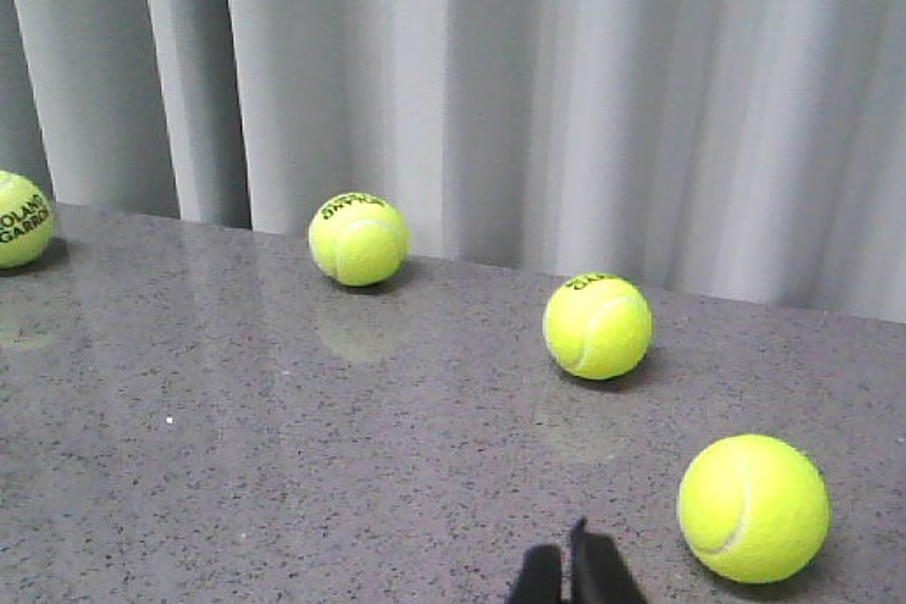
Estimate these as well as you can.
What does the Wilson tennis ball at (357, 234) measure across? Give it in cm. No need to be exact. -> 7 cm
